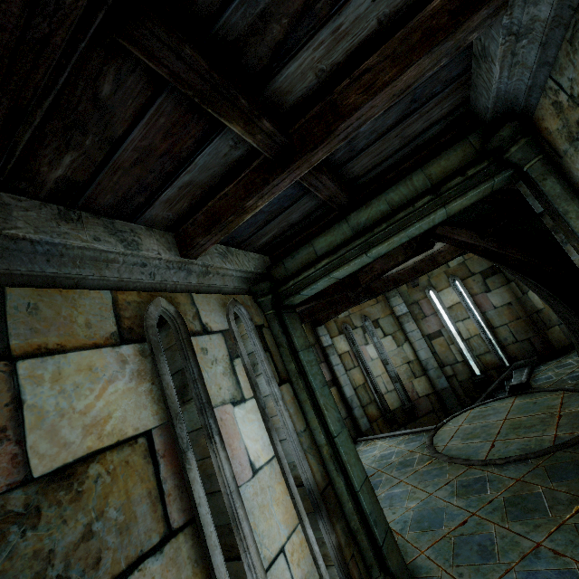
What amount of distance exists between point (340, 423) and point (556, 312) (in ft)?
16.2

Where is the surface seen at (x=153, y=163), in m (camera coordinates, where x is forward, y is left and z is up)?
(2.04, 0.96, 0.89)

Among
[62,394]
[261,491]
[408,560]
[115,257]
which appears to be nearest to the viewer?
[62,394]

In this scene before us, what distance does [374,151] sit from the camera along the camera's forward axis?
9.73 feet

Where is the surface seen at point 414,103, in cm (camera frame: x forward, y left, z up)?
(255, -110, 164)

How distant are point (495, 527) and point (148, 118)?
222 inches

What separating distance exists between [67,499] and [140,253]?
5.50 ft

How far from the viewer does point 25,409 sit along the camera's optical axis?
1539 millimetres

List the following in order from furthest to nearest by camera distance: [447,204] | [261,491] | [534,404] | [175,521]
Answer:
[534,404] → [447,204] → [261,491] → [175,521]

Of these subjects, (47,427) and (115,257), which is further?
(115,257)

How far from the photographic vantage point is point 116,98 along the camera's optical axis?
157 cm

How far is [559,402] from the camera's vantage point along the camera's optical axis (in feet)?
20.2

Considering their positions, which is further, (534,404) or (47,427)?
(534,404)

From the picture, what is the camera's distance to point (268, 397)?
3.15m

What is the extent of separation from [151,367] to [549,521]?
4799mm

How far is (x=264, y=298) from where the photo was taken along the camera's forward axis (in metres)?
3.76

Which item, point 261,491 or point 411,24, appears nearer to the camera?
point 411,24

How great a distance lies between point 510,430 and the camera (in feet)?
19.3

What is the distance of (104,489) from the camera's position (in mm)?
1639

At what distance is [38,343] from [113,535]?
1.16m

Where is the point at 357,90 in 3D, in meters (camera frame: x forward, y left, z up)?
(1.95, -0.46, 1.35)

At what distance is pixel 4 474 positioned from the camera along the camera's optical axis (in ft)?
4.50

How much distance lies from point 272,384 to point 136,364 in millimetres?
1503
